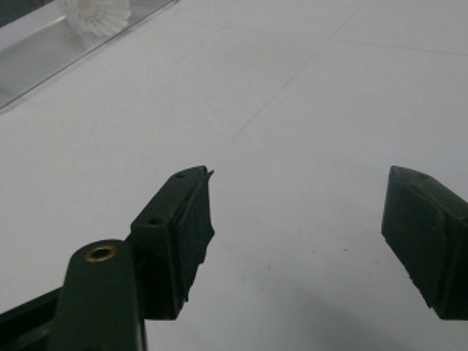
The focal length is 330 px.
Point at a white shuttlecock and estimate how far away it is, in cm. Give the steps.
Location: (96, 17)
Edges: (67, 18), (126, 18)
Apparent size = 126 - 67 = 59 px
Actual size ~ 6.4 cm
Depth = focal length * actual size / apparent size = 330 * 6.4 / 59 = 35.8 cm
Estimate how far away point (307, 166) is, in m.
0.186
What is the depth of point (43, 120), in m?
0.281
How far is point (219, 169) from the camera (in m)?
0.198
